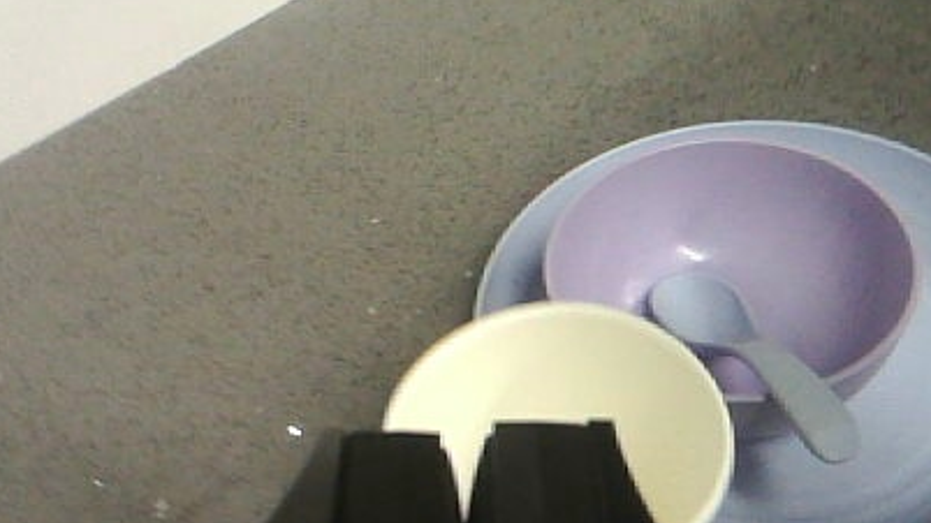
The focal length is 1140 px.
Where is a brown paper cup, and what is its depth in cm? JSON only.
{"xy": [561, 389], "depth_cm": 34.4}
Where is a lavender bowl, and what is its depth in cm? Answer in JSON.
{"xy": [770, 230], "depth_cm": 47.9}
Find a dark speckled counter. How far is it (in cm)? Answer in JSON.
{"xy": [216, 241], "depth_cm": 56.9}
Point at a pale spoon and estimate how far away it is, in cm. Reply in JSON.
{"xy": [756, 357], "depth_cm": 39.2}
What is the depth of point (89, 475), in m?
0.474
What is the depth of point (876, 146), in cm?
50.6
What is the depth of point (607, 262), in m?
0.472
